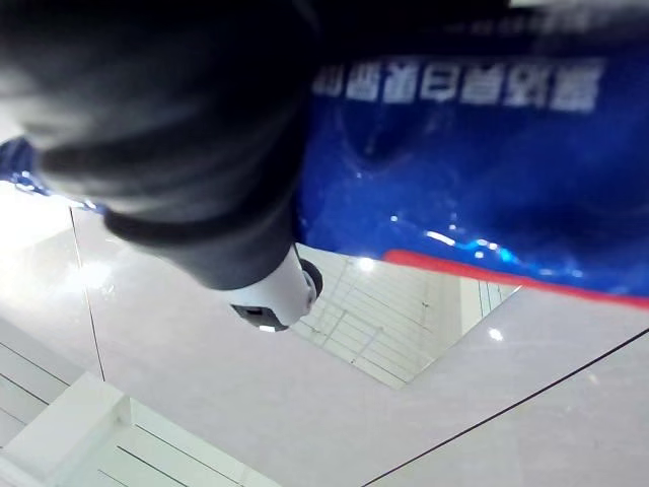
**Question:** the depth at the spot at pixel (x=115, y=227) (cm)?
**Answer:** 8.7cm

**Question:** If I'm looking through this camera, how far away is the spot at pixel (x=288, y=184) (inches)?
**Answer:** 3.0in

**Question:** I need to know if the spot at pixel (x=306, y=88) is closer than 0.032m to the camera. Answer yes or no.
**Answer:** no

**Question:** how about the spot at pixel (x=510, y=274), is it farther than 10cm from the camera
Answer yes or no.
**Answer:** no

